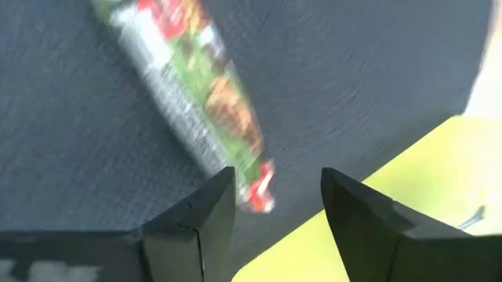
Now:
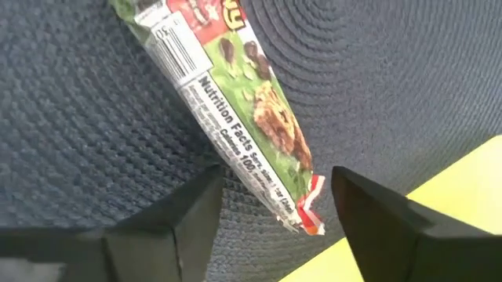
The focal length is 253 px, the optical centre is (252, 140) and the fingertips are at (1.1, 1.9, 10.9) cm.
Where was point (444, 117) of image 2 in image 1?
[404, 100]
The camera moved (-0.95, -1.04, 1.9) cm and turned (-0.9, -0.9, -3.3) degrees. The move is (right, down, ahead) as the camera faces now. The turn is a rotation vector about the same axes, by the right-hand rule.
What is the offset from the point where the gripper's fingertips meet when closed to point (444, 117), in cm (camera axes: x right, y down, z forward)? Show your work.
In image 1: (404, 100)
Lens distortion: small
With the camera's turn undone = (404, 100) rotated by (0.9, 0.9, 3.3) degrees = (412, 105)
Disparity in x = 412 - 444 = -32 px
Pixels from centre = 412 - 252 = 160 px
Depth = (focal length × move right - pixels from centre × move ahead) / disparity = (253 × (-0.95) - 160 × 1.9) / (-32) = (-240.35 - 304) / (-32) = -544.35 / (-32) = 17.0 cm
Right of the camera ≈ 13.1 cm
Down from the camera ≈ -1.6 cm
From the fingertips = (right, down, depth) - fingertips = (13.1, -1.6, 17.0) - (1.1, 1.9, 10.9) = (12.0, -3.5, 6.1) cm
Between the fingers? no
